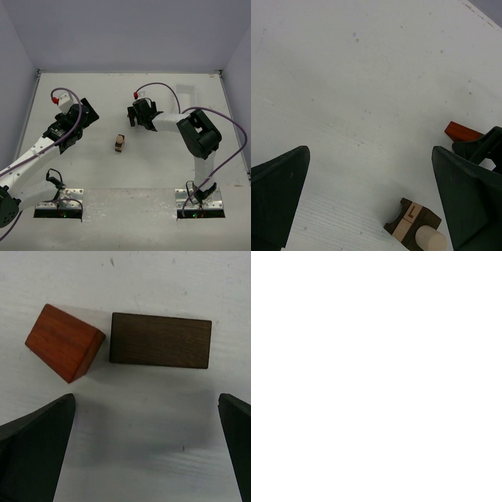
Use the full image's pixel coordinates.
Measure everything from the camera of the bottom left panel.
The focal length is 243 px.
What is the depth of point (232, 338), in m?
0.159
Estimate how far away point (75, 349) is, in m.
0.118
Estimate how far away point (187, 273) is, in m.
0.150
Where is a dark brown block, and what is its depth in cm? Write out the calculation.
Pixel: (159, 341)
Endpoints: (110, 337), (209, 344)
Size in the image = √((209 - 110)² + (344 - 337)²) = 99 px
Real size ≈ 5.9 cm
Distance = focal length × real size / size in the image = 243 × 5.9 / 99 = 14.5 cm
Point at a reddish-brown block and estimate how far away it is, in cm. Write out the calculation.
Pixel: (66, 342)
Endpoints: (50, 367), (76, 318)
Size in the image = √((76 - 50)² + (367 - 318)²) = 55 px
Real size ≈ 2.9 cm
Distance = focal length × real size / size in the image = 243 × 2.9 / 55 = 12.8 cm
